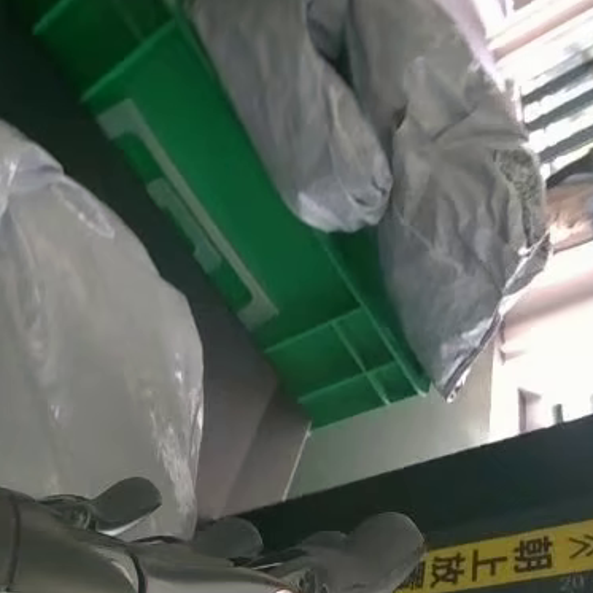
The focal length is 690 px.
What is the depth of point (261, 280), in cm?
45.3
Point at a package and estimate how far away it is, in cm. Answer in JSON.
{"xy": [291, 99], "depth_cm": 37.4}
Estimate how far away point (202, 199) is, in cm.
43.7
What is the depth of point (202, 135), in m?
0.41
